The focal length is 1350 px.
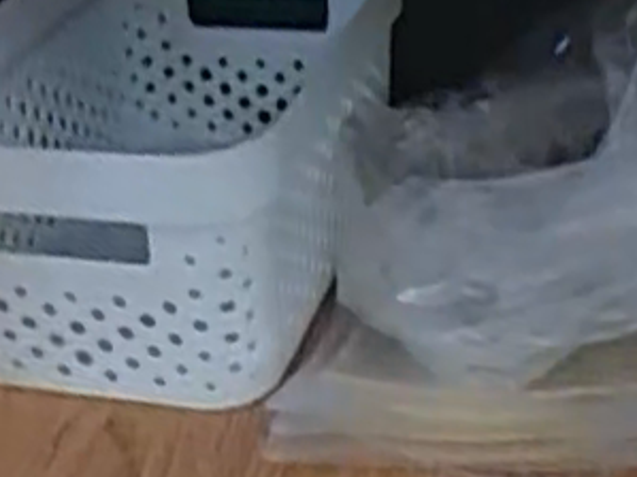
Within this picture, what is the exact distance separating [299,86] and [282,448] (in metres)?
0.283

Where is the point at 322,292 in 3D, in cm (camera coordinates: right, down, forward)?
(0.2, 2.4, 60.6)

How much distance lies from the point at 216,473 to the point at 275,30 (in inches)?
11.67

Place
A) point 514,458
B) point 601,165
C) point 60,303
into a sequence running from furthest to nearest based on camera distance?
point 60,303 > point 514,458 > point 601,165

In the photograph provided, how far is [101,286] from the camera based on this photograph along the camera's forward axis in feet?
1.746

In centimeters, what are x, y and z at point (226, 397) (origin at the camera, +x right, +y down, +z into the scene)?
(-3.7, 6.4, 55.0)

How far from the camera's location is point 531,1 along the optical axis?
559 mm

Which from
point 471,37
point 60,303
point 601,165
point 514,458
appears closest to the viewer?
point 601,165

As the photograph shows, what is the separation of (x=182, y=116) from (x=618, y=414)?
0.368 meters

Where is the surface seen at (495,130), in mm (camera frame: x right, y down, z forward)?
(86, -52, 656)

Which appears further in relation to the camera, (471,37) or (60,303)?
(471,37)

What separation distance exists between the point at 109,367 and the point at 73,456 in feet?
0.133

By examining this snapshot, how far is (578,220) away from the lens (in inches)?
17.62

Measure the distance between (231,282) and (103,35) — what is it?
0.292 metres

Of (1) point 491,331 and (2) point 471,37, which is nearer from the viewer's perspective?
(1) point 491,331

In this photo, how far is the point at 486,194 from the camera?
1.476ft

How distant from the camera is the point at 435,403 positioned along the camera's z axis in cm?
50.2

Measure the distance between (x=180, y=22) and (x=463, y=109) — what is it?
185 mm

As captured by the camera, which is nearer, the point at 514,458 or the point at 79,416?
the point at 514,458

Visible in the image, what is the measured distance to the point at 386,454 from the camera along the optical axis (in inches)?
19.80

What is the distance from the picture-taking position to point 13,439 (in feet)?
1.811

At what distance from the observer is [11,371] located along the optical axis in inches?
22.58

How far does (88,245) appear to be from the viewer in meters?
0.521
